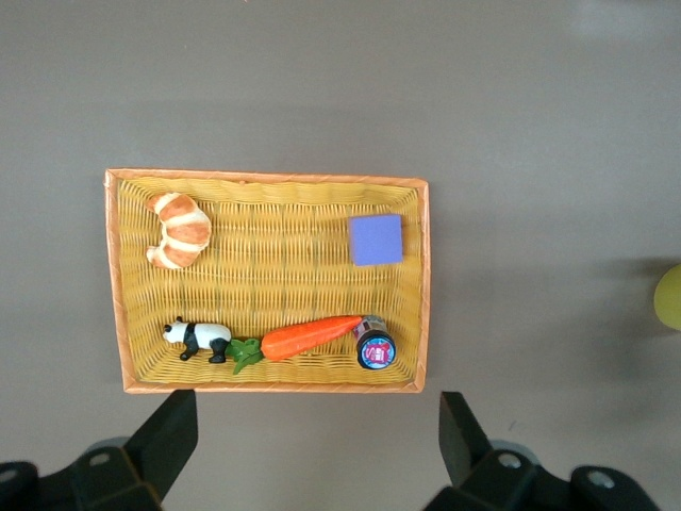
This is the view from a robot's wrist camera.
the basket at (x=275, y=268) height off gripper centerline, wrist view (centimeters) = up: 1.4
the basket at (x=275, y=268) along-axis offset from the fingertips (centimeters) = 41.7
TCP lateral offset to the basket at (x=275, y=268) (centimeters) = left: 8.7
